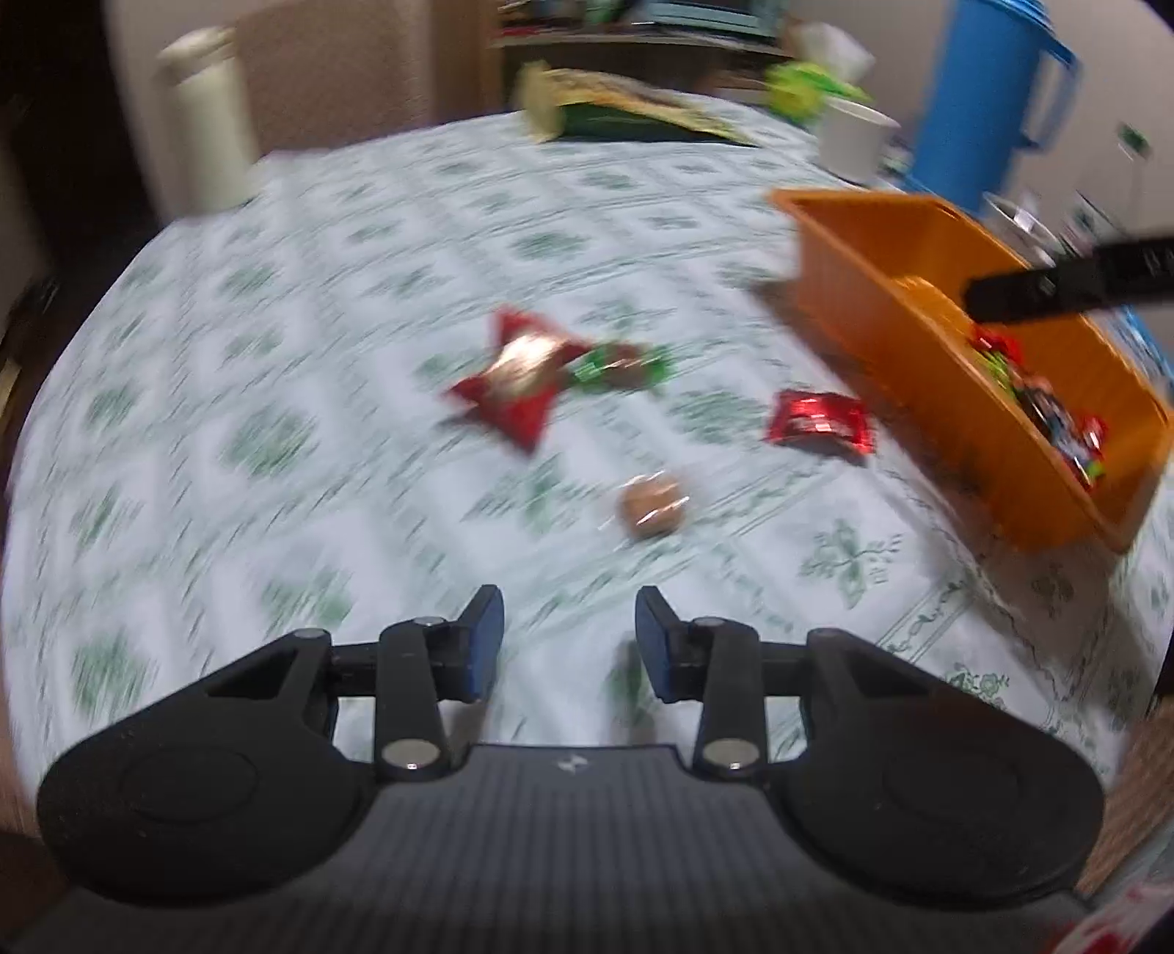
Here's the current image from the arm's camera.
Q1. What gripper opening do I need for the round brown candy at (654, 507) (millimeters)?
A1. 29 mm

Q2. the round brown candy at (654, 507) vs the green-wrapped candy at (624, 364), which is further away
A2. the green-wrapped candy

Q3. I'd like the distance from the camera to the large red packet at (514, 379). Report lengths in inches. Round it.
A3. 9 in

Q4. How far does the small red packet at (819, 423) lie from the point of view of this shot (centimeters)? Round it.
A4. 23 cm

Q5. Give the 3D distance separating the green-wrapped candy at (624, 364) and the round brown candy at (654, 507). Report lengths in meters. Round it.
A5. 0.08 m

